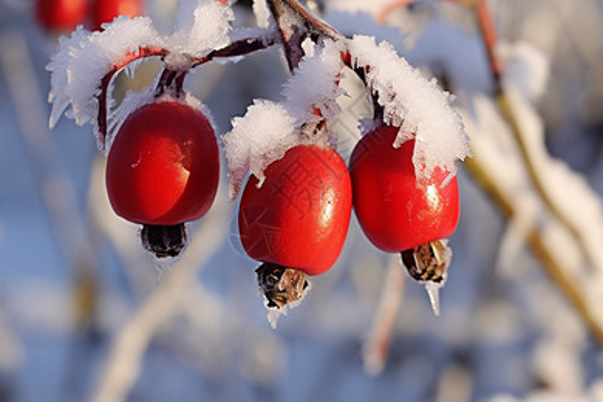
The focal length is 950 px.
Along the viewing direction, how far away is the cluster of red berries seen at 283,201 in centimetres? Just the number.
Answer:
10.6
Along the viewing direction, how far away is the small red berry seen at 399,195 in centimetres? Just the number.
Answer:
10.9
Along the viewing direction, how far away is the dried berry blossom end seen at 282,285 in centimetres? Just the number.
Answer:
10.9
Along the viewing direction, how far away is the snow cap on berry seen at 413,107 in centimetres? Just the number.
Answer:
10.4
Along the viewing direction, how far away is the point at 317,129 in centimetres? Just the number.
Answer:
10.9
